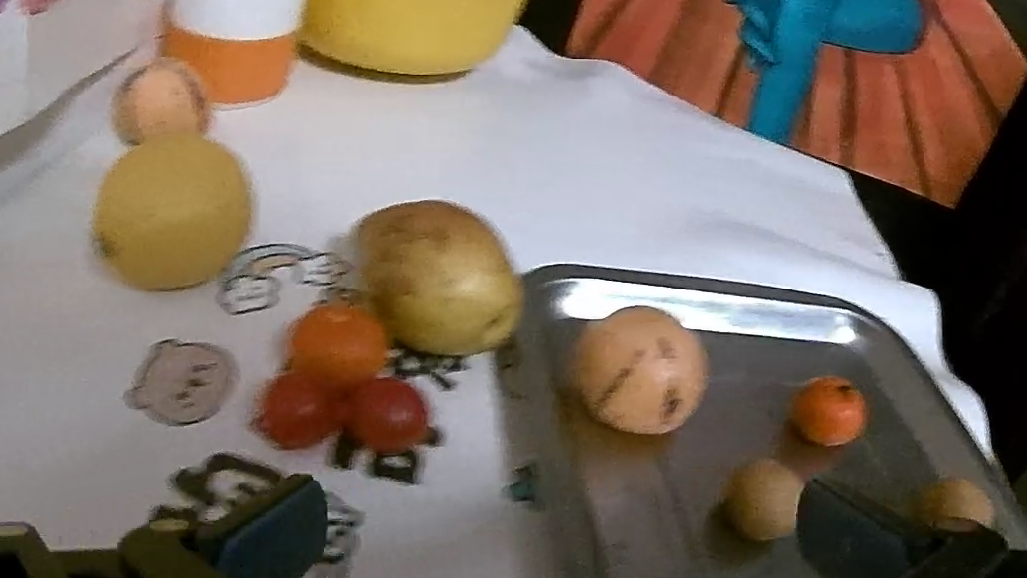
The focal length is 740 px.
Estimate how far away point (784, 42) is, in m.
0.822
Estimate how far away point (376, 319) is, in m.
0.235
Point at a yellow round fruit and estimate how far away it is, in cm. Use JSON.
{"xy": [170, 217], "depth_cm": 22.1}
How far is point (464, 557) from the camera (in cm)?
19.9
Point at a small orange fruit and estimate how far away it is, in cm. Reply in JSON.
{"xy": [829, 410], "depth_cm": 27.4}
